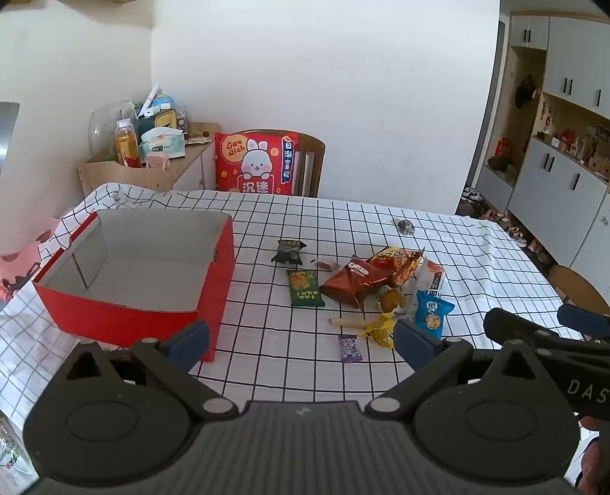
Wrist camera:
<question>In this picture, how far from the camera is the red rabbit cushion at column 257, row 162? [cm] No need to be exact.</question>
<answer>113 centimeters.</answer>
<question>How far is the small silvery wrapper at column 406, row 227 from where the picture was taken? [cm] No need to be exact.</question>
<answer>63 centimeters.</answer>
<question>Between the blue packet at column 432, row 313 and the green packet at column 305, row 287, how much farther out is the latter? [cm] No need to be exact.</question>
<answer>7 centimeters.</answer>
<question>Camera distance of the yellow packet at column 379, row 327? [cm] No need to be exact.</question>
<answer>38 centimeters.</answer>
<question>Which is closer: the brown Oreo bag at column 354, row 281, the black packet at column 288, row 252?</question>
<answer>The brown Oreo bag.</answer>
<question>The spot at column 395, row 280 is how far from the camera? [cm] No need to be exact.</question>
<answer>45 centimeters.</answer>
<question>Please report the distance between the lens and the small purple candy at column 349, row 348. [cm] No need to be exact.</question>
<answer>38 centimeters.</answer>
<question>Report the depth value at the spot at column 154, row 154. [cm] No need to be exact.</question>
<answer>75 centimeters.</answer>
